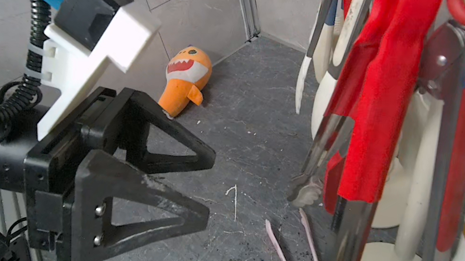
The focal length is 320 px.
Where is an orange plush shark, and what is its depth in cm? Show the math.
Pixel: (190, 67)
Opposite edges: (166, 76), (203, 87)
Size in pixels = √((203 − 166)² + (87 − 76)²) = 39 px
Real size ≈ 8.7 cm
Depth = focal length × real size ÷ size in pixels = 320 × 8.7 ÷ 39 = 71.4 cm
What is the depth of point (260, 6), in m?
0.905
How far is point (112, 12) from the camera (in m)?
0.158
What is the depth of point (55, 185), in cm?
17.7
